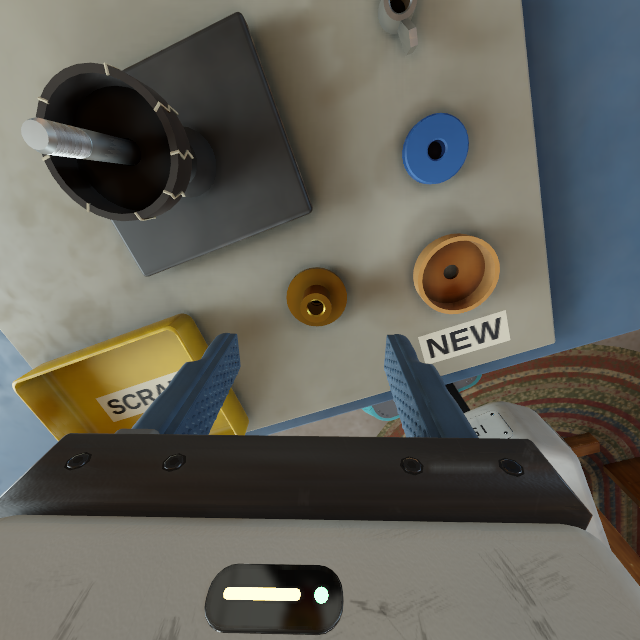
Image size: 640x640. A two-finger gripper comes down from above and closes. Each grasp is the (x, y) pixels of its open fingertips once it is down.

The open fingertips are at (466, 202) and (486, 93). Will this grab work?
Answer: No

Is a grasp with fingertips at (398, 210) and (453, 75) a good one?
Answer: Yes

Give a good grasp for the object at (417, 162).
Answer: [[422, 97], [441, 199]]

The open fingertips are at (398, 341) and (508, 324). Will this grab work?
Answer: No

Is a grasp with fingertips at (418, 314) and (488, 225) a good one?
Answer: Yes

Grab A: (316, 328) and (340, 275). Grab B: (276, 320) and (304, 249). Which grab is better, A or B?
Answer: A

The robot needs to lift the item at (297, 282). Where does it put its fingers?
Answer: [[277, 290], [358, 301]]

